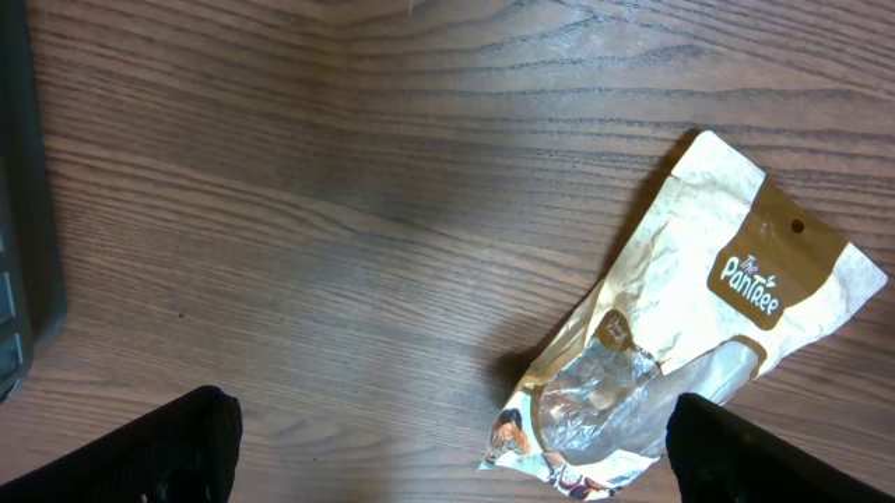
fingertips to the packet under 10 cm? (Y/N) N
